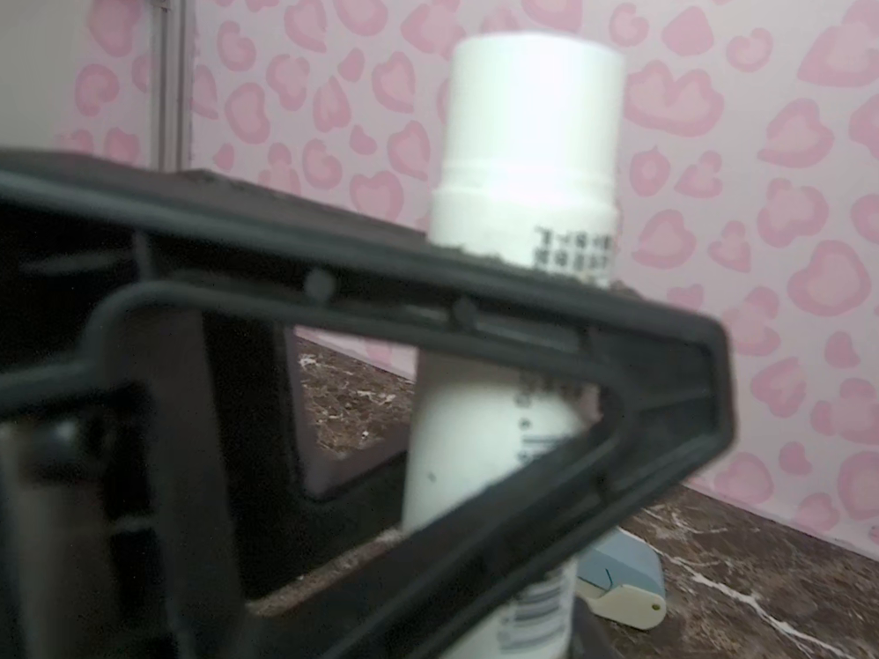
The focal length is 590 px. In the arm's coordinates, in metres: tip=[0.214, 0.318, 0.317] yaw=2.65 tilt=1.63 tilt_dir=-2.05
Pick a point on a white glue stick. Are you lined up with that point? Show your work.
White glue stick: at (525, 198)
Where the gripper would land if it went straight down: (457, 585)
Gap right in the image ≈ 0.000 m
Gap up in the image ≈ 0.001 m
Image right, in the arm's axes = (cos(yaw), sin(yaw)) = (cos(2.65), sin(2.65)) = (-0.882, 0.472)
Image up, in the arm's axes = (-sin(yaw), cos(yaw)) = (-0.472, -0.882)
Move = gap right × image right + gap up × image up = 0.000 × (-0.882, 0.472) + 0.001 × (-0.472, -0.882) = (0.000, -0.001) m
Target = tip + move = (0.214, 0.318) + (0.000, -0.001) = (0.214, 0.317) m
Length of the move = √(0.000² + (-0.001)²) = 0.001 m
Lined up (within 0.02 m)? 0.001 < 0.02, so yes
